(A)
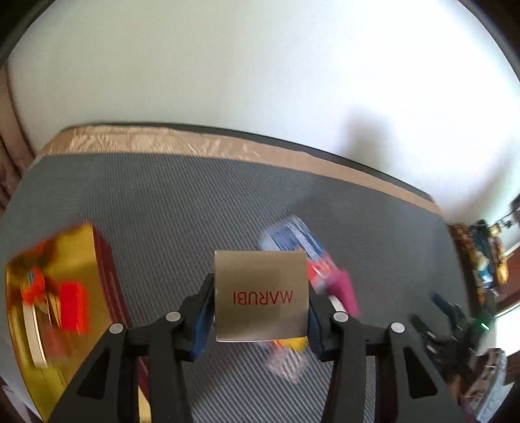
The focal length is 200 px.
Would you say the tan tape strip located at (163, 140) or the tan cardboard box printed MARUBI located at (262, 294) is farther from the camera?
The tan tape strip.
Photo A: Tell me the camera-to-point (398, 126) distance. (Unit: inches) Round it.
13 inches.
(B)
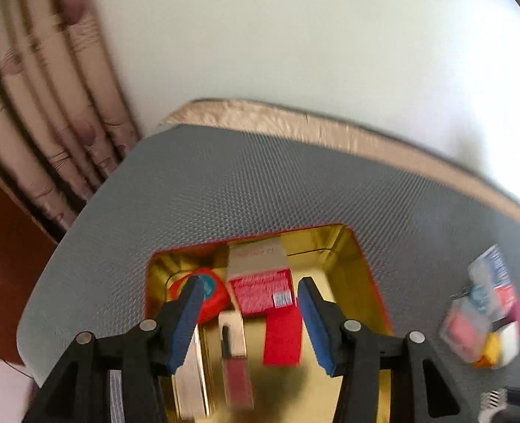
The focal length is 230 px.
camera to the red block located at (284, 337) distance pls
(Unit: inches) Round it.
7 inches.
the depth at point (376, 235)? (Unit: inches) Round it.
9 inches.
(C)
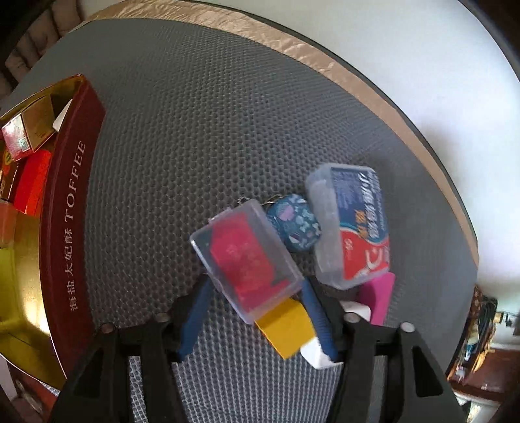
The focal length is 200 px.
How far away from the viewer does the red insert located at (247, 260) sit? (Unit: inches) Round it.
5 inches.
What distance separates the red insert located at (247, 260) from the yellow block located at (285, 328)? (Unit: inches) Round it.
2 inches.
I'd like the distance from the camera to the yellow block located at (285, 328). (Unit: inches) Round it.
5 inches.
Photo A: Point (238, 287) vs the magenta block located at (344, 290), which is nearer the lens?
Point (238, 287).
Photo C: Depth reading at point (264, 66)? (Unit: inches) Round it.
6 inches.
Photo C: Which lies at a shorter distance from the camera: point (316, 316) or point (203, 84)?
Point (316, 316).
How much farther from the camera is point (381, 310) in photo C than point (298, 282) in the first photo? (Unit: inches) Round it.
2 inches.
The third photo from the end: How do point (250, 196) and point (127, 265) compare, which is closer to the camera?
Point (127, 265).
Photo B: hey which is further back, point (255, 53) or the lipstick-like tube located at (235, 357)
Point (255, 53).
